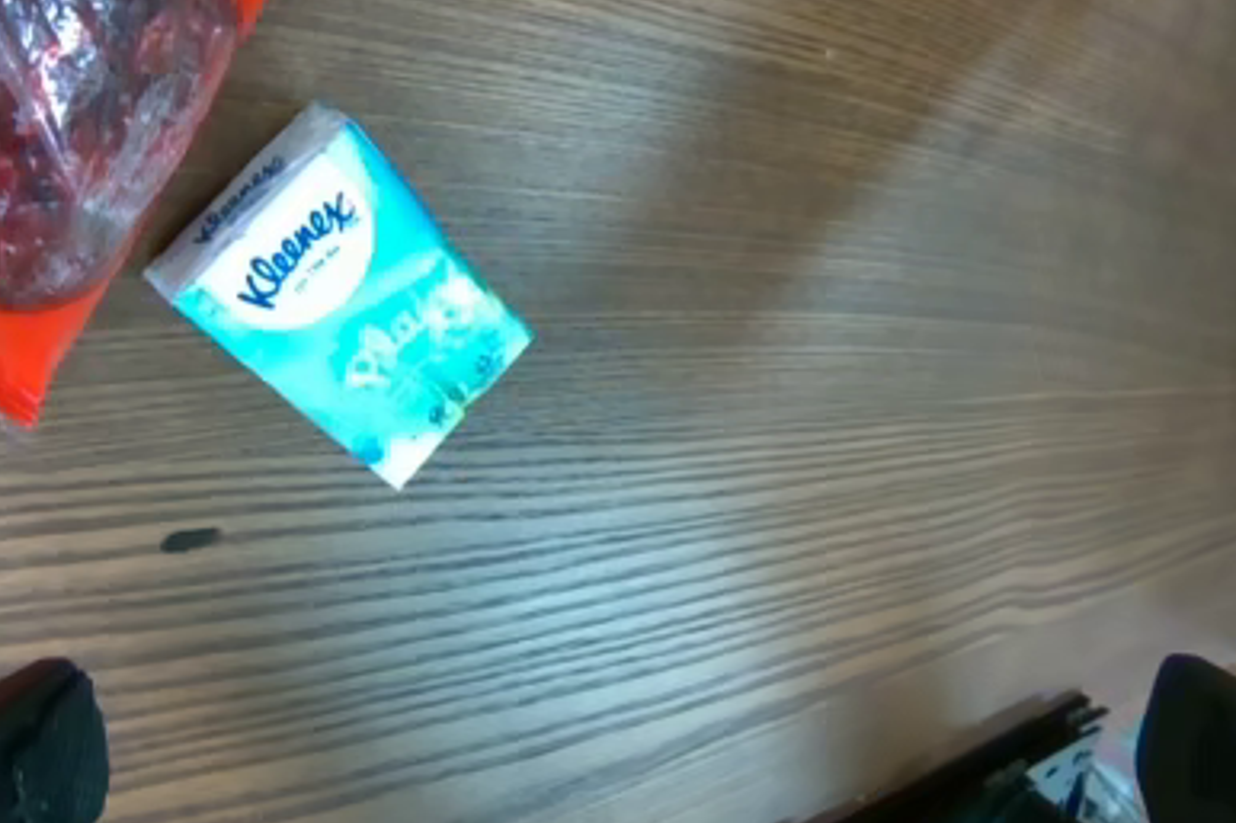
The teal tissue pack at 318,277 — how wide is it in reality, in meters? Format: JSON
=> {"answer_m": 0.05}
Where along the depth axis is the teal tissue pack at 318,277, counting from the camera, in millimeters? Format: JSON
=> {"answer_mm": 211}
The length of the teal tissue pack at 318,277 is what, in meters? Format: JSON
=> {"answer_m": 0.07}
